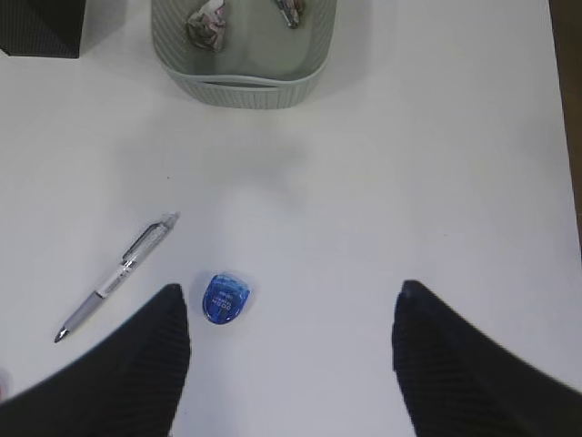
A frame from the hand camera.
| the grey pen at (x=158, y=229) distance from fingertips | 0.319 metres |
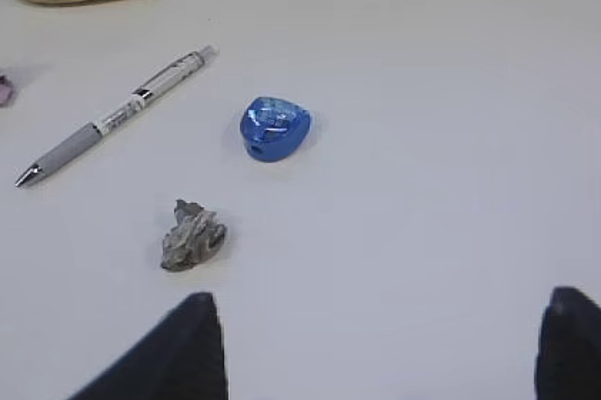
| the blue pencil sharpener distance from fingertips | 0.303 metres |
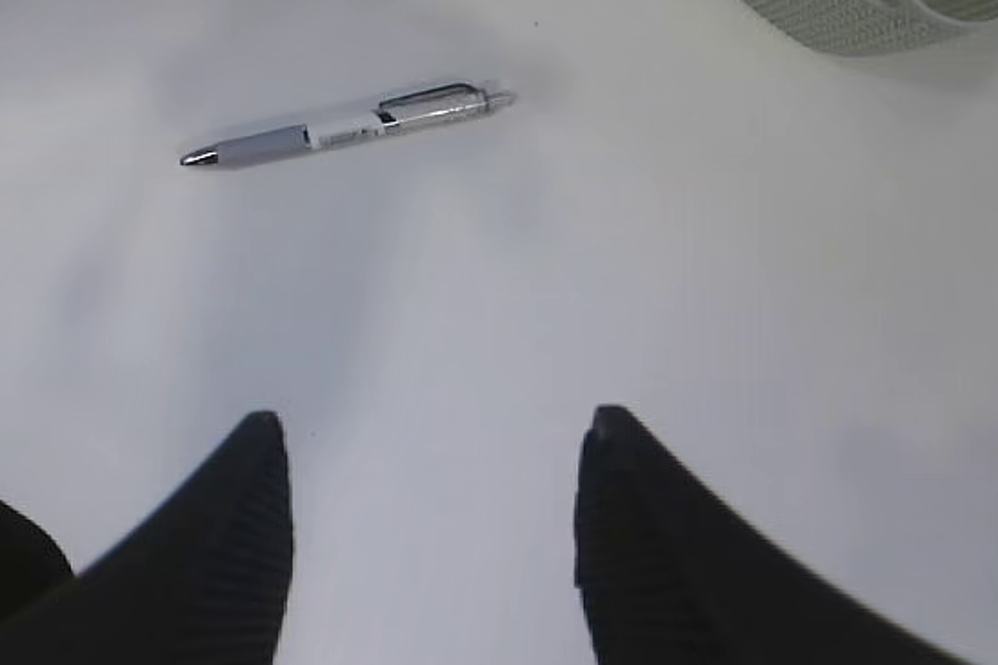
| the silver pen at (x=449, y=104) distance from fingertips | 0.293 metres |
